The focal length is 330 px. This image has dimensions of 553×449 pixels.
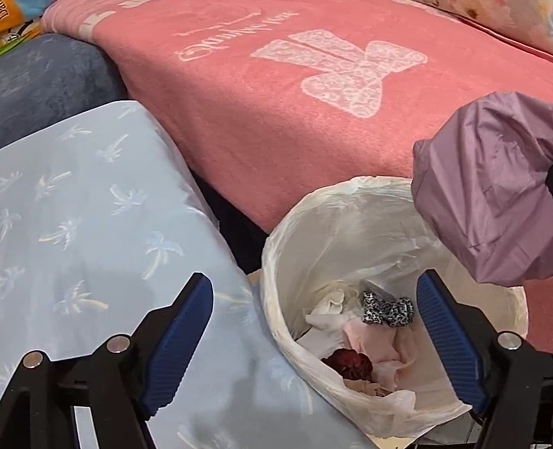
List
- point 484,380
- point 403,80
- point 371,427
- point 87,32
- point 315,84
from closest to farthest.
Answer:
1. point 484,380
2. point 371,427
3. point 315,84
4. point 403,80
5. point 87,32

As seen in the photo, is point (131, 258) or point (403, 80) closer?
point (131, 258)

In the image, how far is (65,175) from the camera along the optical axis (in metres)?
0.350

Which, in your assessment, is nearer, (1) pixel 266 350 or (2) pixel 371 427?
(2) pixel 371 427

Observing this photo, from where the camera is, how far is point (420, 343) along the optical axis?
411 mm

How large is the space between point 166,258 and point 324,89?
0.907ft

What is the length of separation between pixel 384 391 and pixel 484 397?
36.6 centimetres

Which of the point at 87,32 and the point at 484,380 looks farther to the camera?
the point at 87,32

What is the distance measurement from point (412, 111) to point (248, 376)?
0.363m

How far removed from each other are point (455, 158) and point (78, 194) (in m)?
0.370

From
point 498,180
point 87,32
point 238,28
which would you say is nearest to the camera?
point 498,180

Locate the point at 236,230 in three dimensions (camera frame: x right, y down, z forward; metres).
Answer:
(-0.072, 0.012, 0.600)

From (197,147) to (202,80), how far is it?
0.132 metres

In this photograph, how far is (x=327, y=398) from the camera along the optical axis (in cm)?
22.0

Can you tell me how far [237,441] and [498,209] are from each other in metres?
0.225

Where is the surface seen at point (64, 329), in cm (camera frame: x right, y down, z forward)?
(-19.1, 9.8, 24.3)

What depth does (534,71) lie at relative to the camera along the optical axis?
518 millimetres

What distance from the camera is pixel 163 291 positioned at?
10.84 inches

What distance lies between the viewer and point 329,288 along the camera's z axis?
1.557 feet

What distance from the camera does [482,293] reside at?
0.309 metres

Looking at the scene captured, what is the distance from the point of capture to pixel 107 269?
11.15 inches

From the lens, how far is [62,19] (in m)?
0.642

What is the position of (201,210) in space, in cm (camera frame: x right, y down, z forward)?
(-7.9, -1.4, 34.3)
